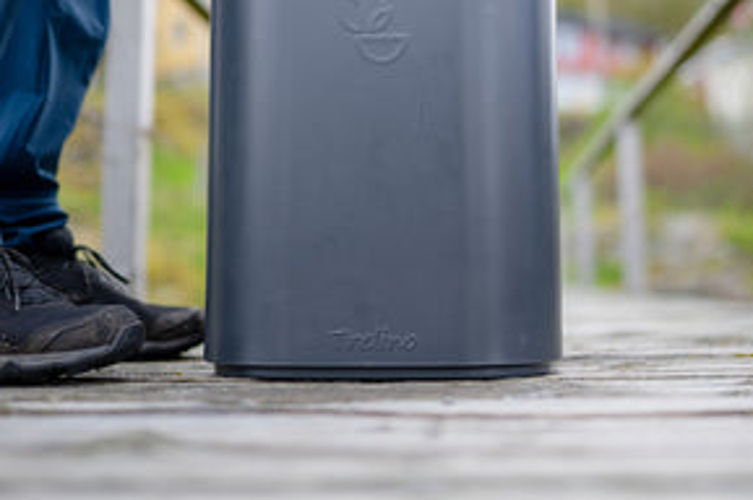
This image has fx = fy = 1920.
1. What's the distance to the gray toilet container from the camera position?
1.61 m
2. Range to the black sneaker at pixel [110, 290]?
1.65 m
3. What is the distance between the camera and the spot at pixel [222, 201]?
1.62 m
